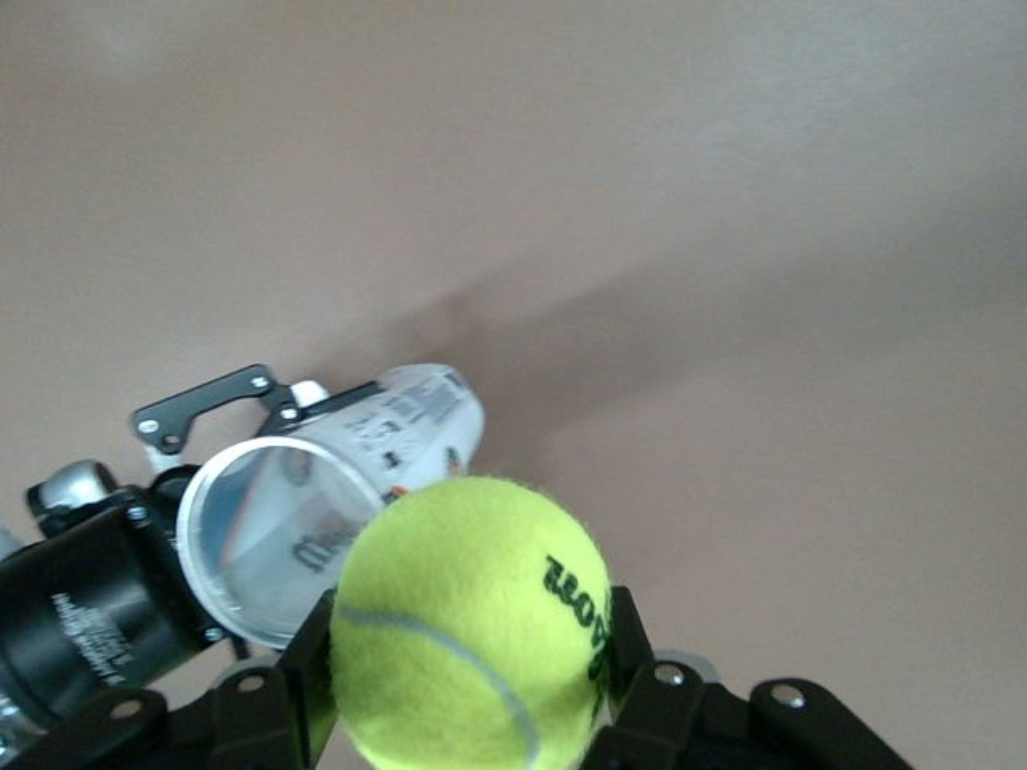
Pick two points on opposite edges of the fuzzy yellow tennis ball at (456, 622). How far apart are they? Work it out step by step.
True span ≈ 5.8 cm
Edge pixels: (331, 622), (610, 622)
Span in pixels = 610 - 331 = 279 px
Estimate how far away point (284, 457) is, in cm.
25.5
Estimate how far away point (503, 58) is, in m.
0.37
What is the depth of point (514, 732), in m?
0.11
